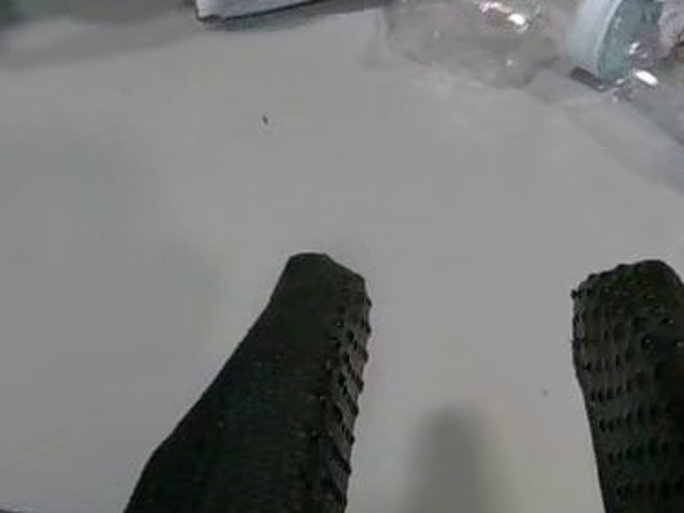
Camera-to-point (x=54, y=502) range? 15.4 cm.
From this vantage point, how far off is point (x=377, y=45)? 27.0 cm.
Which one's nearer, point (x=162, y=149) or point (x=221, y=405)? Point (x=221, y=405).
